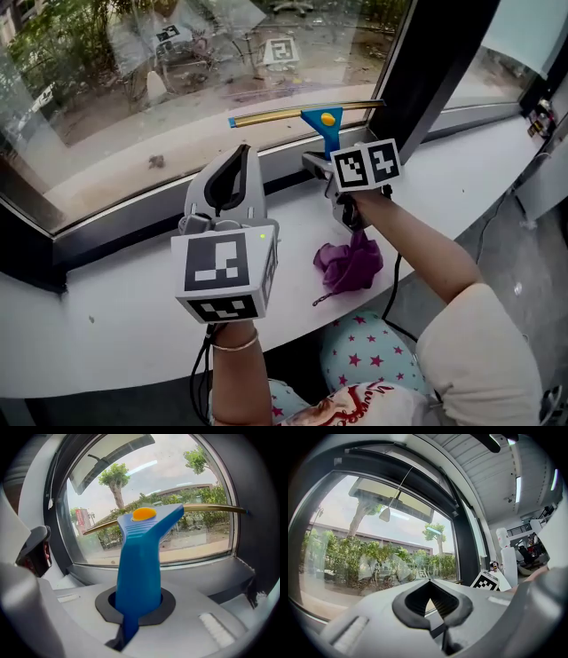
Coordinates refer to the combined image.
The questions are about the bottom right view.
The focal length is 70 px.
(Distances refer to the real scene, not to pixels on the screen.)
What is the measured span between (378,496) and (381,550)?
0.251 m

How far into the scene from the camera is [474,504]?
1.818 meters

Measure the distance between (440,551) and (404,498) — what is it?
1.183ft

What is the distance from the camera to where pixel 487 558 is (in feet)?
4.808

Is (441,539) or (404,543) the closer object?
(404,543)

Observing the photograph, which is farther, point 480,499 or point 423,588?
point 480,499

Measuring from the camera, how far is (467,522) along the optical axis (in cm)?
40.5

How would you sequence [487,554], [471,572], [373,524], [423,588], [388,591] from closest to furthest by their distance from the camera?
[388,591], [423,588], [373,524], [471,572], [487,554]

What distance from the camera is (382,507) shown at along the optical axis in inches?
8.93

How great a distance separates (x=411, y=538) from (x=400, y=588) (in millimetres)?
251

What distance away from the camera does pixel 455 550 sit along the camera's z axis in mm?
452

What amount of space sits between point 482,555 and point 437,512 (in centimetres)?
153.6

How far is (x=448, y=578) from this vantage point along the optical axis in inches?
14.88

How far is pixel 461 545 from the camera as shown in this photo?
43.4cm

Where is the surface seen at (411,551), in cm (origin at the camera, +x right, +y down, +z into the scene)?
(-8.1, 2.3, 29.0)

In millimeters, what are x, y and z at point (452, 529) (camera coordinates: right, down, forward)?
(181, -134, 491)

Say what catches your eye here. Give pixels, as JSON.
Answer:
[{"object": "glass", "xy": [367, 548]}]

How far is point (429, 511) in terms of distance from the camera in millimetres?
388
